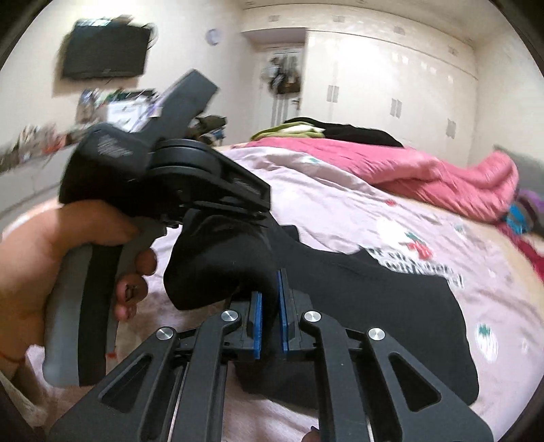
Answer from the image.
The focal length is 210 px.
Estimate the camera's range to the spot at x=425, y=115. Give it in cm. 174.5 cm
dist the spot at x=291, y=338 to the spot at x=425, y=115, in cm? 285.2 cm
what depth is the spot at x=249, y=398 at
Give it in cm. 12.2 cm
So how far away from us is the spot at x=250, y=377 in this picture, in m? 0.137 m
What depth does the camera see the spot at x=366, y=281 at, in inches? 10.2 in
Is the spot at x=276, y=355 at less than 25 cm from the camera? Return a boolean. true
